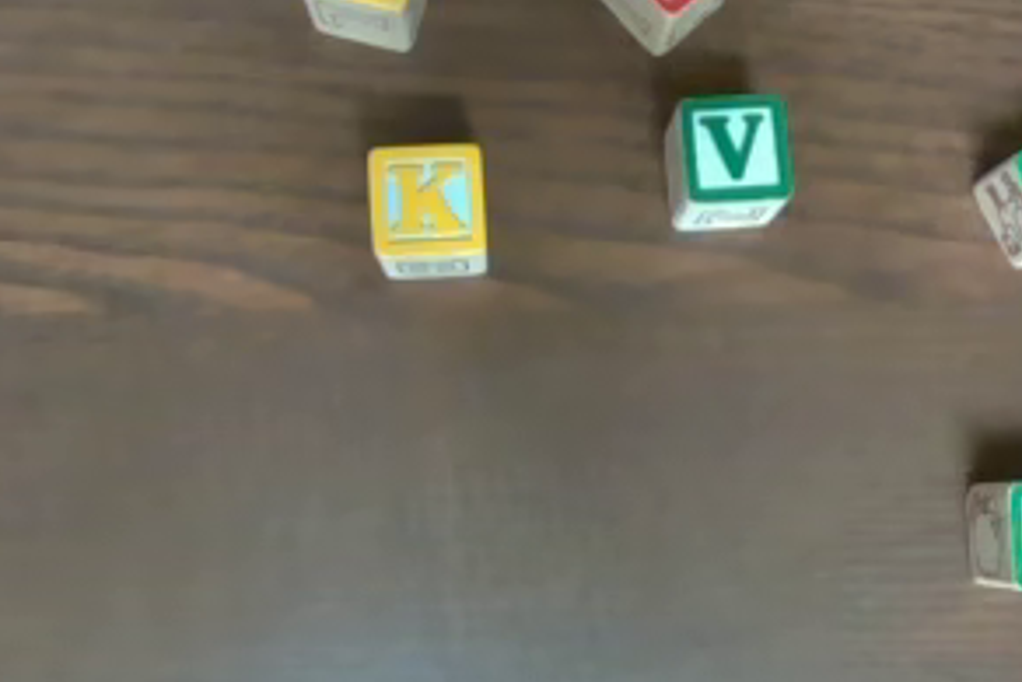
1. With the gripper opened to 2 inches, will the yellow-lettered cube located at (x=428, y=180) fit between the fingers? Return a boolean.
True
